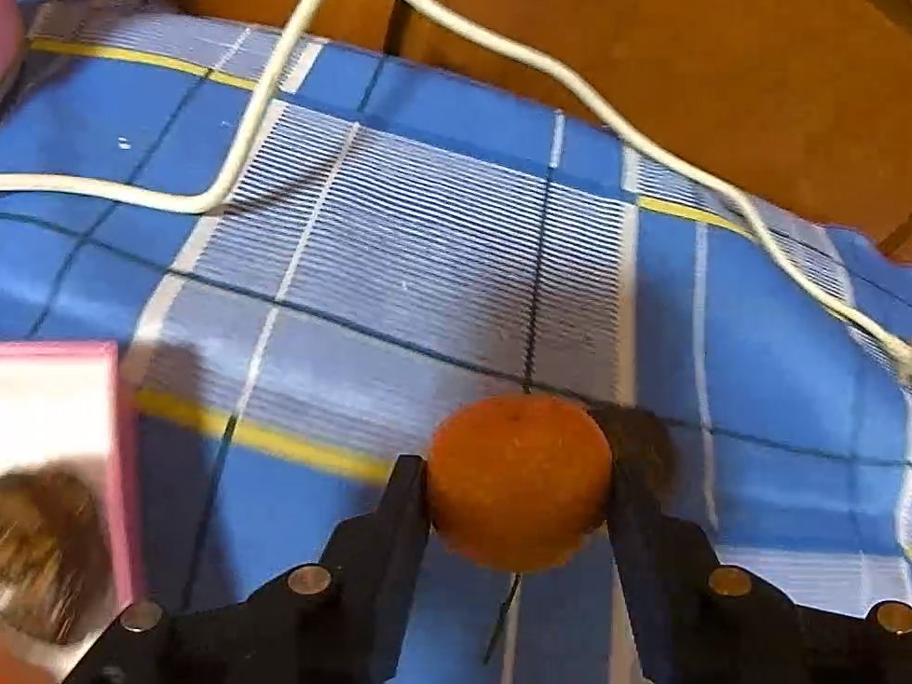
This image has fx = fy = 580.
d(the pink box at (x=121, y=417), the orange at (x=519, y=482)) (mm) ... 108
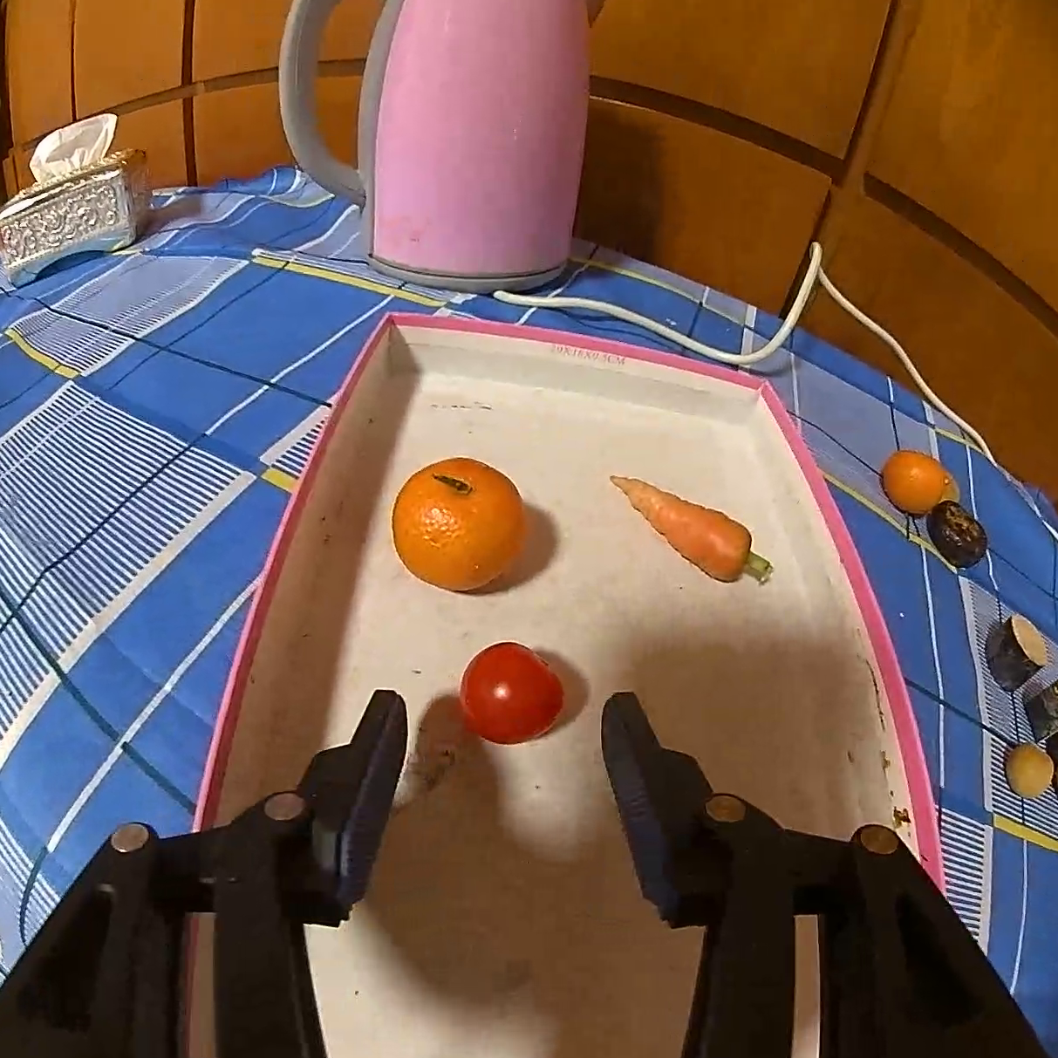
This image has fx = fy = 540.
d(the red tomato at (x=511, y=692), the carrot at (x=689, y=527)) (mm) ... 96
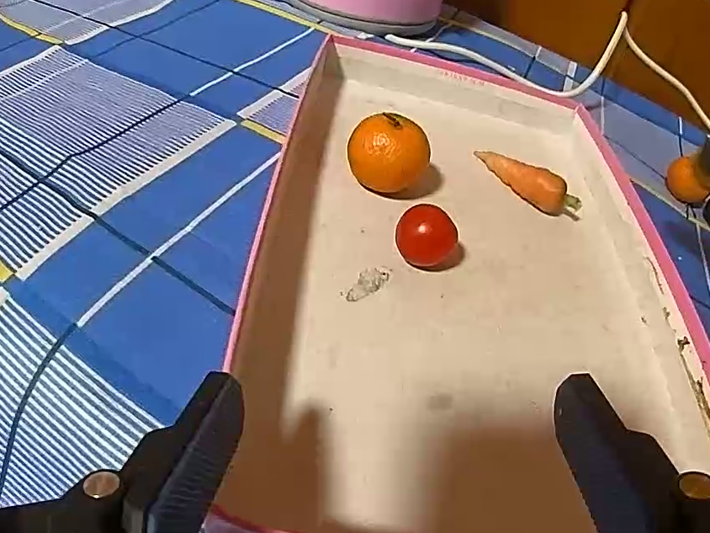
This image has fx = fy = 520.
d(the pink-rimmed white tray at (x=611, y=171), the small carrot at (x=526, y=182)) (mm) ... 62
